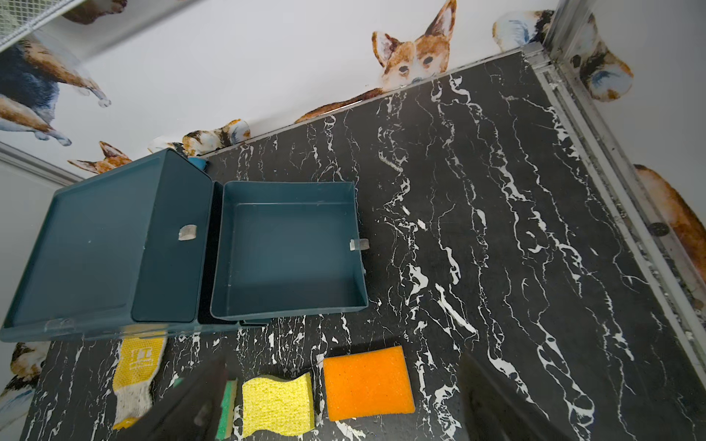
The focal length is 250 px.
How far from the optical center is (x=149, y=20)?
409 millimetres

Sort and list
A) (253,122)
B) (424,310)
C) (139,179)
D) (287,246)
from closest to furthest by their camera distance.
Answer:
(139,179) < (424,310) < (287,246) < (253,122)

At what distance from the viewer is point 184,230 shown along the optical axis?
287 millimetres

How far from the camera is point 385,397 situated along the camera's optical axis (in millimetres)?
318

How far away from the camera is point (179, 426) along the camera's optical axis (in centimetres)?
6.8

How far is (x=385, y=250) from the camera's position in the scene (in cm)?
40.5

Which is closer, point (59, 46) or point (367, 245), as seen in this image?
point (367, 245)

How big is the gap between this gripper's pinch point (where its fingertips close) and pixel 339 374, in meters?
0.288

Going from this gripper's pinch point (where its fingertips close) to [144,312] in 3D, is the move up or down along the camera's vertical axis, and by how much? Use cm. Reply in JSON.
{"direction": "down", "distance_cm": 2.9}

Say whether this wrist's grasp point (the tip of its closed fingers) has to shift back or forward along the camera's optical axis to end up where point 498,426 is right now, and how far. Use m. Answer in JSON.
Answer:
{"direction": "back", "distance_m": 0.025}

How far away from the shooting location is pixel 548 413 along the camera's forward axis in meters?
0.281

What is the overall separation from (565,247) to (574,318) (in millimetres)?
84

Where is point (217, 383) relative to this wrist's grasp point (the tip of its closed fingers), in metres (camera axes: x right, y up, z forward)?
(-0.045, -0.002, -0.008)

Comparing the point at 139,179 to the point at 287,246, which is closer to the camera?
the point at 139,179

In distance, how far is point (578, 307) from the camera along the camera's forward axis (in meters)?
0.305

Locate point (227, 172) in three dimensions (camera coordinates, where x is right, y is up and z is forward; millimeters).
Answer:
(-274, 115, 588)

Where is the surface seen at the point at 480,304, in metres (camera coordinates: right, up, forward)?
(0.189, -0.103, 0.338)

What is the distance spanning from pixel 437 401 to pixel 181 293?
33.6 centimetres

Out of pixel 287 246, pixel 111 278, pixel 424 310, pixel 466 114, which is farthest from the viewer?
pixel 466 114

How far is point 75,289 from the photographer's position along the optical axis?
266 mm

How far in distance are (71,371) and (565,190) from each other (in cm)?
98.0

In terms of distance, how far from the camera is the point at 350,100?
555 millimetres

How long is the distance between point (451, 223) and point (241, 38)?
0.468 meters

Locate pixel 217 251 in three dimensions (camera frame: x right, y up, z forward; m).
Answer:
(-0.174, -0.036, 0.342)

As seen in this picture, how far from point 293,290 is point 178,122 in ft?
1.625

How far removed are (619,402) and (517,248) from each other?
0.176 metres
